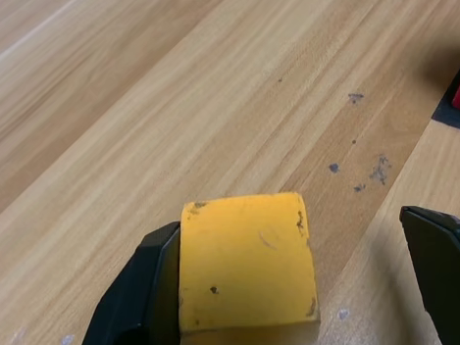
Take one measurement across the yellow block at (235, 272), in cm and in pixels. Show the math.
Real size ≈ 3.7 cm
Edges: (180, 277), (313, 267)
Apparent size = √((313 − 180)² + (277 − 267)²) = 133 px
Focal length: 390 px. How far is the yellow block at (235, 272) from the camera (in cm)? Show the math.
Depth = focal length × real size ÷ apparent size = 390 × 3.7 ÷ 133 = 10.8 cm
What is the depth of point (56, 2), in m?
0.240
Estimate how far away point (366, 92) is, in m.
0.187
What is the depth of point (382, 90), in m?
0.186
